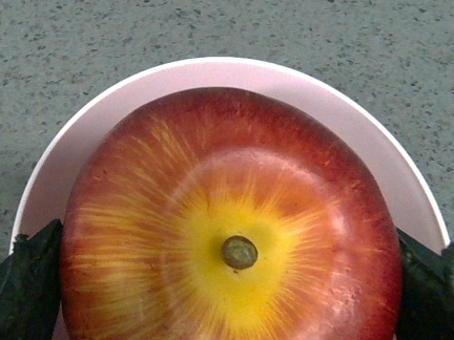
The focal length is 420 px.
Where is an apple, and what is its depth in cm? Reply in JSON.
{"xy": [230, 268], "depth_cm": 7.8}
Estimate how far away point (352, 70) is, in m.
0.198
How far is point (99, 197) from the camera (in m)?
0.081
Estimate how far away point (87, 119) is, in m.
0.119
